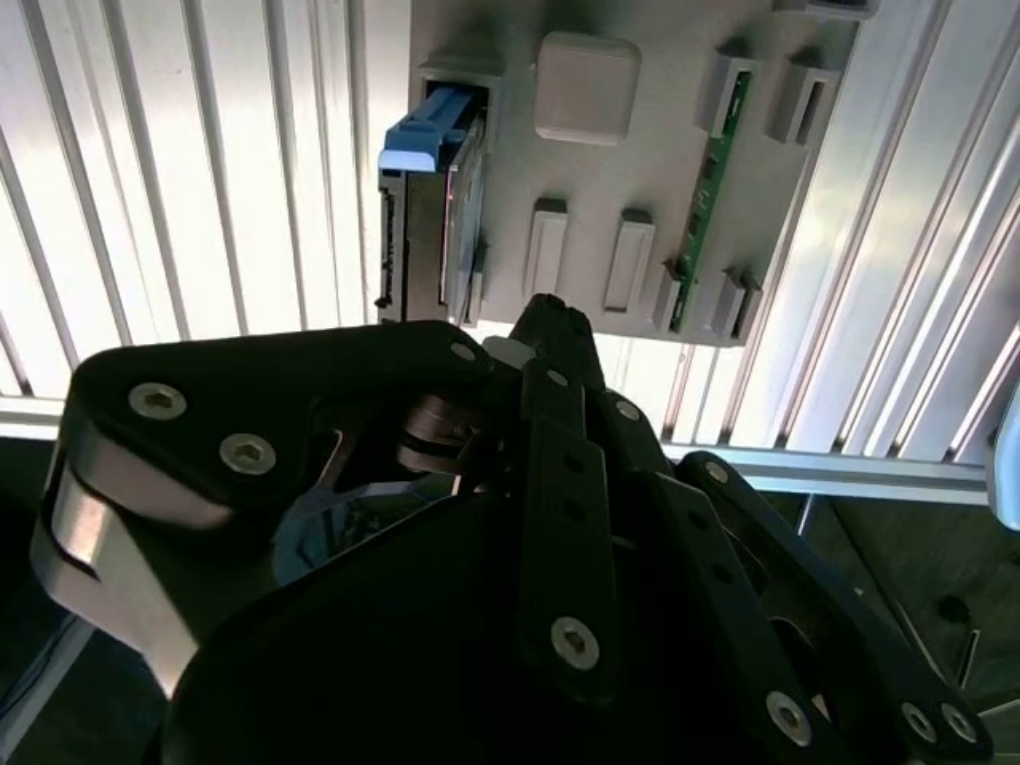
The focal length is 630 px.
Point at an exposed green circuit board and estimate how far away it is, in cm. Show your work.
Position in the image: (717, 152)
Edges: (669, 323), (740, 72)
Size in pixels = sqrt((740 - 669)^2 + (323 - 72)^2) = 261 px
Physical size ≈ 13.0 cm
Depth = focal length * physical size / size in pixels = 630 * 13.0 / 261 = 31.4 cm
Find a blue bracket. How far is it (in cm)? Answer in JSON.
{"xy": [411, 147], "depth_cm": 18.2}
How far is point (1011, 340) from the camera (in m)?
0.382
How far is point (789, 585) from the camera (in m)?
0.099
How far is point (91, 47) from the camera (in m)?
0.312
